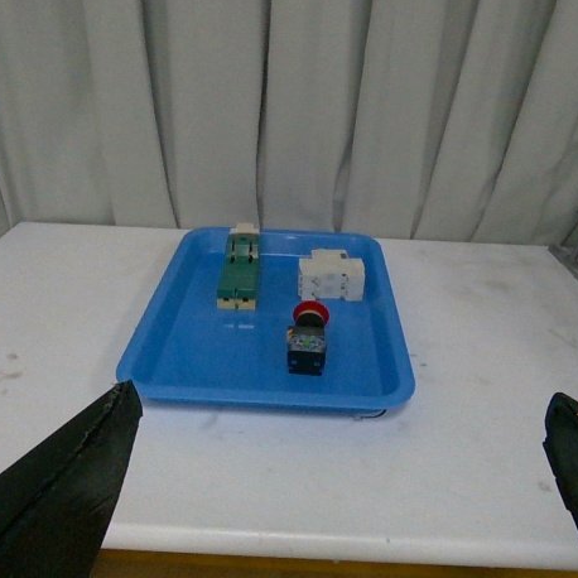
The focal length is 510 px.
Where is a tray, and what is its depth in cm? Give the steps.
Pixel: (188, 370)
Endpoints: (147, 309), (401, 327)
Size in the image = sqrt((401 - 147)^2 + (327 - 309)^2) = 255 px
Actual size: about 26.2 cm
Distance from the camera = focal length * actual size / size in the image = 510 * 26.2 / 255 = 52.4 cm
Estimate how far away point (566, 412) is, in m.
0.093
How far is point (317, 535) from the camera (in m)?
0.350
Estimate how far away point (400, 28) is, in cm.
56.8
